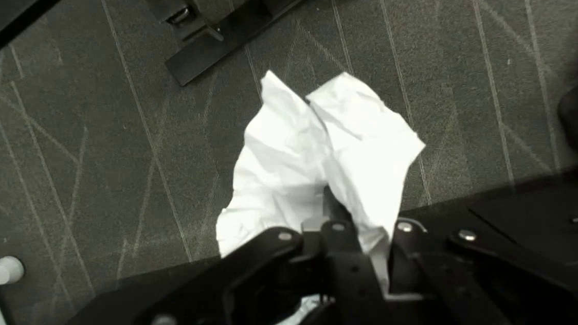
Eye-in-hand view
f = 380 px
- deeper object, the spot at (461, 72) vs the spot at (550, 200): The spot at (461, 72)
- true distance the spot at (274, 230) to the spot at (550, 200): 33.1 inches
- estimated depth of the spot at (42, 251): 42.1 inches
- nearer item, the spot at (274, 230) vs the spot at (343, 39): The spot at (274, 230)
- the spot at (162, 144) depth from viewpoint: 38.9 inches
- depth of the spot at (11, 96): 39.2 inches
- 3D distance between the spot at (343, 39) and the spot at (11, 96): 35.0 inches
